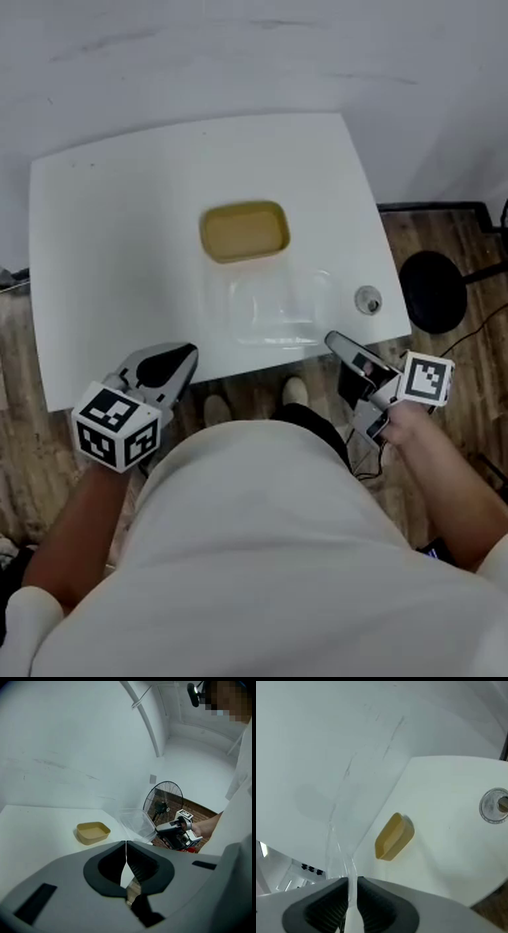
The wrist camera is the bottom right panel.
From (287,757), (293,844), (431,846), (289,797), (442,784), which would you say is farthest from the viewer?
(293,844)

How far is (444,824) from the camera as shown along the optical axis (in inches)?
9.89

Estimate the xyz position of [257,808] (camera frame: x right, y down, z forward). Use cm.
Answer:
(-108.6, -4.8, 54.4)

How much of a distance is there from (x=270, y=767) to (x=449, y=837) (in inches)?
39.64

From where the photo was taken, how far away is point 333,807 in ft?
2.129

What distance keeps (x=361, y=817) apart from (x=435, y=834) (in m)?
0.511

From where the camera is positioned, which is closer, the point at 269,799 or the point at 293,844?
the point at 269,799

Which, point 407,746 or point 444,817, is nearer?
point 444,817

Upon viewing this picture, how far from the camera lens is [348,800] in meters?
0.645

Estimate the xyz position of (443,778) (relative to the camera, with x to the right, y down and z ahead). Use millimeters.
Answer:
(187, -89, 320)

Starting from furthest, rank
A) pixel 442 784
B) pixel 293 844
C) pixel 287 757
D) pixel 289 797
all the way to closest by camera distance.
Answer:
1. pixel 293 844
2. pixel 289 797
3. pixel 287 757
4. pixel 442 784

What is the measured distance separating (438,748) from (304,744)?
76.7cm

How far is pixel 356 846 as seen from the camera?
0.781 m

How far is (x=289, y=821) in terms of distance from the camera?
2.102ft

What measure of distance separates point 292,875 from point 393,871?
13.627 ft

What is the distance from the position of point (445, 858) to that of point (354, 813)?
1.883ft

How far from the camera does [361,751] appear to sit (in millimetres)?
557

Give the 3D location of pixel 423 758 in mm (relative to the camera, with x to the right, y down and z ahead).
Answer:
(192, -218, 484)

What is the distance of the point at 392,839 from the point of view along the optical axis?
1.280 ft

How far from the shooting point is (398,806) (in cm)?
51.1

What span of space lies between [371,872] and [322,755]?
67.9 cm

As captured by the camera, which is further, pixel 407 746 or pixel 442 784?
pixel 407 746

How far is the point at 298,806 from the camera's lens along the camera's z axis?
0.609 m
